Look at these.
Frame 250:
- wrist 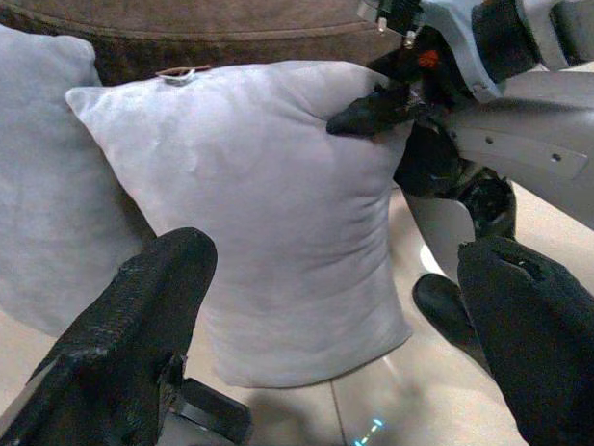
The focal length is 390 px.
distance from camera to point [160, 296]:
0.070 m
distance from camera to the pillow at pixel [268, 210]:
0.319 m
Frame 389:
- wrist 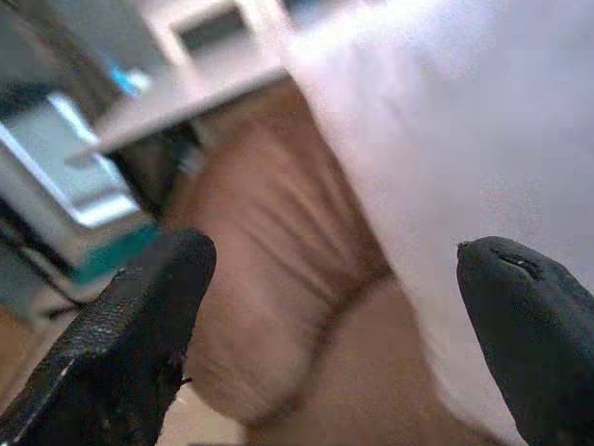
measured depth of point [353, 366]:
0.584 m
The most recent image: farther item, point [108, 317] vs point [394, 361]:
point [394, 361]
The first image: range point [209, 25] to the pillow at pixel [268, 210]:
0.164 m
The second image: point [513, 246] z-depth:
0.081 m
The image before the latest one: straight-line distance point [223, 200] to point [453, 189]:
0.227 m
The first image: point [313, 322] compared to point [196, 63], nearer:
point [196, 63]
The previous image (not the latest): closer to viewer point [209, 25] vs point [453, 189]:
point [209, 25]
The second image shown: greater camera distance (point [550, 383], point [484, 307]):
point [484, 307]
